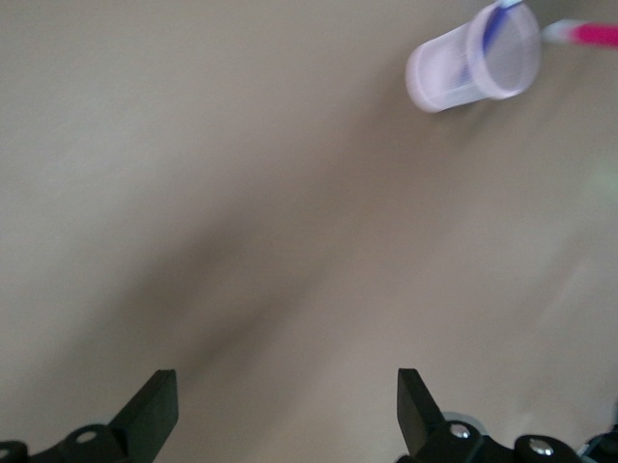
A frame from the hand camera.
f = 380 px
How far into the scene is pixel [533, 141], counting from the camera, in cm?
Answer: 50.9 centimetres from the camera.
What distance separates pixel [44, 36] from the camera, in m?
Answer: About 0.280 metres.
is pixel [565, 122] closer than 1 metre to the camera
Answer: Yes
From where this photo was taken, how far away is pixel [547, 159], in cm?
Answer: About 52.5 centimetres.
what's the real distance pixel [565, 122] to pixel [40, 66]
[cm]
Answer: It comes to 62.0 centimetres.
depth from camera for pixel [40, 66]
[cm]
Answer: Somewhere near 28.0 centimetres.
